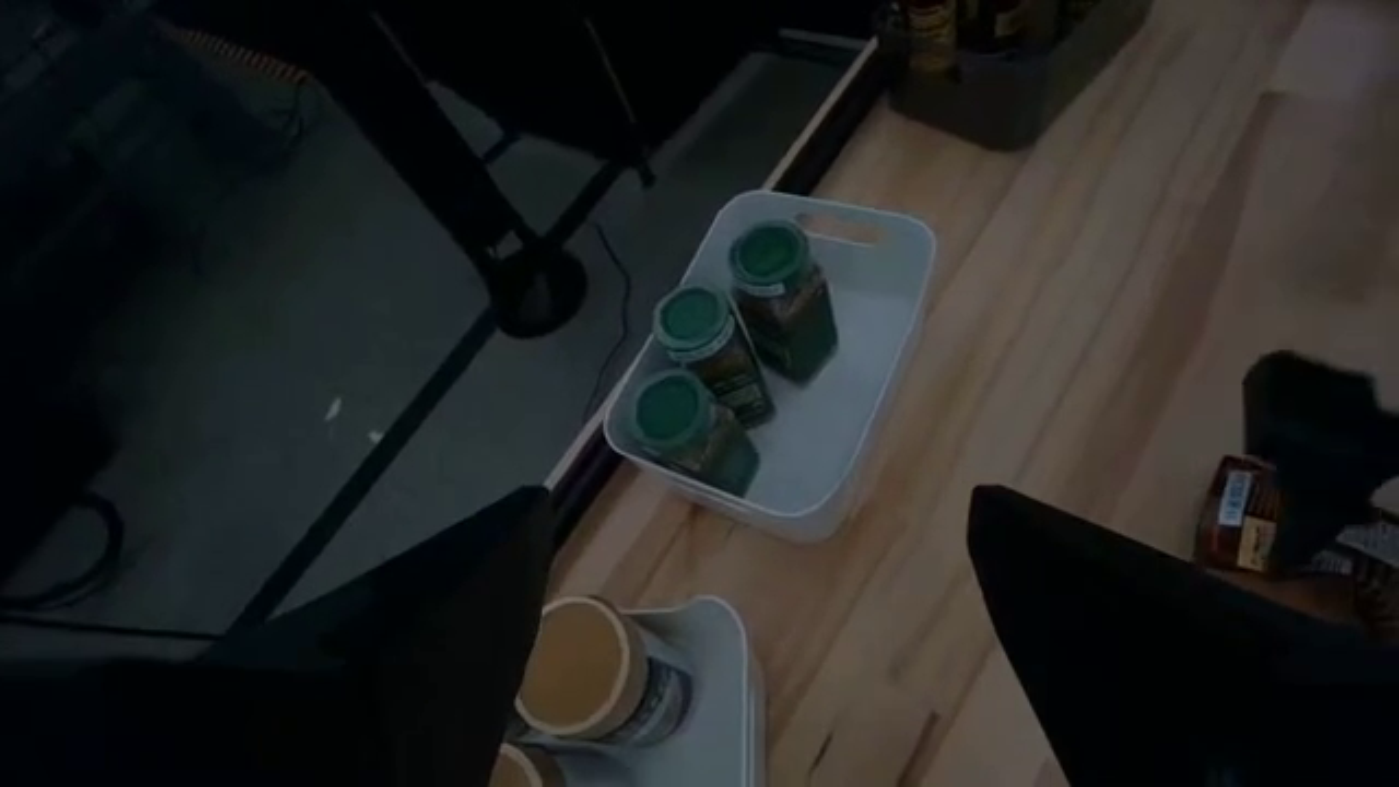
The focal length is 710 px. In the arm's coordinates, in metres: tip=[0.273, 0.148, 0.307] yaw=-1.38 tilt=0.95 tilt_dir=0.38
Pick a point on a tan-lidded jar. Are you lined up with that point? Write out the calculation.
Tan-lidded jar: at (608, 685)
Where the gripper would land if it went straight down: (884, 755)
Gap right in the image ≈ -0.105 m
Gap up in the image ≈ 0.017 m
Image right, in the arm's axes = (cos(yaw), sin(yaw)) = (cos(-1.38), sin(-1.38)) = (0.190, -0.982)
Image up, in the arm's axes = (-sin(yaw), cos(yaw)) = (0.982, 0.190)
Move = gap right * image right + gap up * image up = -0.105 * (0.190, -0.982) + 0.017 * (0.982, 0.190) = (-0.003, 0.106) m
Goal = tip + move = (0.273, 0.148) + (-0.003, 0.106) = (0.270, 0.254) m
Distance to move = sqrt((-0.003)^2 + 0.106^2) = 0.106 m
Lined up (within 0.02 m)? 0.106 >= 0.02, so no
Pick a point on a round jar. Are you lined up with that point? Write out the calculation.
Round jar: at (696, 329)
Where the gripper would land if it went straight down: (884, 755)
Gap right in the image ≈ -0.065 m
Gap up in the image ≈ 0.194 m
Image right, in the arm's axes = (cos(yaw), sin(yaw)) = (cos(-1.38), sin(-1.38)) = (0.190, -0.982)
Image up, in the arm's axes = (-sin(yaw), cos(yaw)) = (0.982, 0.190)
Move = gap right * image right + gap up * image up = -0.065 * (0.190, -0.982) + 0.194 * (0.982, 0.190) = (0.178, 0.101) m
Goal = tip + move = (0.273, 0.148) + (0.178, 0.101) = (0.451, 0.249) m
Distance to move = sqrt(0.178^2 + 0.101^2) = 0.205 m
Lined up (within 0.02 m)? 0.205 >= 0.02, so no
